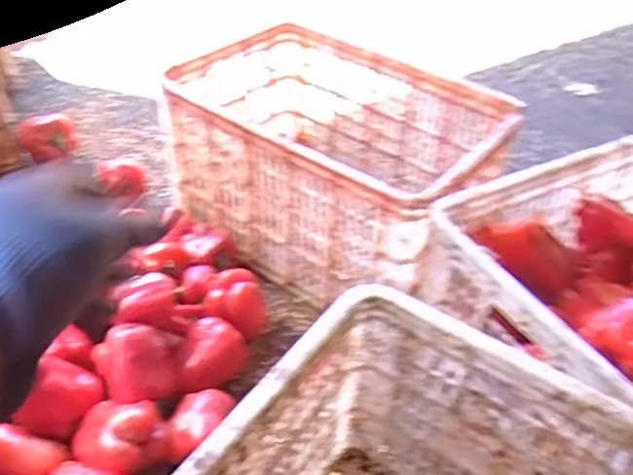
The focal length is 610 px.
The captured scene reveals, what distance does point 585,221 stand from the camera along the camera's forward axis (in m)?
0.812

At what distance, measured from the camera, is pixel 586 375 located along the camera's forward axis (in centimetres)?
57.4

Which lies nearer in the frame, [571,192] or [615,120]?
[571,192]

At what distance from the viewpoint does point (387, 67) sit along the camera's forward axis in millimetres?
1012

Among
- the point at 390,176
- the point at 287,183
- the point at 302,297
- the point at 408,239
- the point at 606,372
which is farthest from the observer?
the point at 390,176

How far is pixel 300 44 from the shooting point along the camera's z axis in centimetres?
108.8

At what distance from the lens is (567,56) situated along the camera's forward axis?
138.2 cm

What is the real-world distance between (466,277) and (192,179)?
0.515 m

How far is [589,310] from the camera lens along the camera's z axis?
2.372 ft

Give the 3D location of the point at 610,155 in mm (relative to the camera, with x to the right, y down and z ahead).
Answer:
(380, -107, 789)

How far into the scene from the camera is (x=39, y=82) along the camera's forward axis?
57.41 inches

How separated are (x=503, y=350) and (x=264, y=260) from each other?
1.655 feet

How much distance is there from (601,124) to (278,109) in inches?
25.40

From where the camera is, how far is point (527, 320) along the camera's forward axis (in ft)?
2.030

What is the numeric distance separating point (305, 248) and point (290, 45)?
407 millimetres

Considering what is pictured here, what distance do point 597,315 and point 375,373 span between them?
26.8 cm

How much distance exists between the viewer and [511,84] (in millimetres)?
1349

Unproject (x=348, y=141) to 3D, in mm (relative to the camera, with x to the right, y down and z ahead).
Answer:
(59, -179, 1134)

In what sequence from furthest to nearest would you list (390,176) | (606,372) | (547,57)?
1. (547,57)
2. (390,176)
3. (606,372)

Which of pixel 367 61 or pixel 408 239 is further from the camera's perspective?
pixel 367 61

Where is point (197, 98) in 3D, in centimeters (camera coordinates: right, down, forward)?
(-20.4, -23.7, 104.1)

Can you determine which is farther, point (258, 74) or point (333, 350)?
point (258, 74)

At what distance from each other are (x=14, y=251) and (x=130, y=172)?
0.821 m
